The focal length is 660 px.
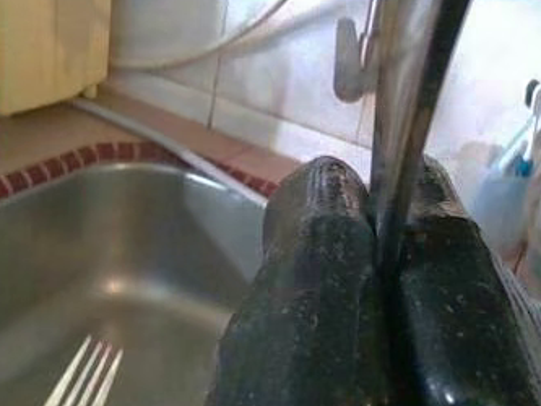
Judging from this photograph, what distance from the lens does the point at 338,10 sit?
58.8 centimetres

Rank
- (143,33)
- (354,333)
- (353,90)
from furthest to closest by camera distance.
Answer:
(143,33)
(353,90)
(354,333)

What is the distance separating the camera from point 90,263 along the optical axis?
0.636 meters

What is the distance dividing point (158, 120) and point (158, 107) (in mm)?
34

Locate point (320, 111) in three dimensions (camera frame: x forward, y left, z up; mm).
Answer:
(632, -50, 90)

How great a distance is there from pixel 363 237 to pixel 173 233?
1.909 feet

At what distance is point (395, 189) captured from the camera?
0.067m

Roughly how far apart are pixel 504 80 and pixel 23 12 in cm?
41.5

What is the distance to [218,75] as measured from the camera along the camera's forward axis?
67.4 centimetres

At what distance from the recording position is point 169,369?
0.610 metres

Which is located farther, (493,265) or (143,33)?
(143,33)

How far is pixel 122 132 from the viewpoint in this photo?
0.657 meters

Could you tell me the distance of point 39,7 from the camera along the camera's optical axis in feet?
1.900

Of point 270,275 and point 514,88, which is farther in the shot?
point 514,88

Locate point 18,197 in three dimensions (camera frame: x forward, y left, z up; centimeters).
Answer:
(54.4, 20.1, 0.6)

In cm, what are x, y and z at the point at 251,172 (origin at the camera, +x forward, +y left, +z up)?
(62.8, 1.8, 3.0)

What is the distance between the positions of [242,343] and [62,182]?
1.796 ft

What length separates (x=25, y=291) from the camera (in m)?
0.589

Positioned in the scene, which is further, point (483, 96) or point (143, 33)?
point (143, 33)

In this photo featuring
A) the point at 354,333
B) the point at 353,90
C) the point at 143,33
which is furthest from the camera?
the point at 143,33

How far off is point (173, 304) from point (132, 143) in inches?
6.33

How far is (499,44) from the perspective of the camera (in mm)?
529

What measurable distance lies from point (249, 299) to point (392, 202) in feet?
0.058
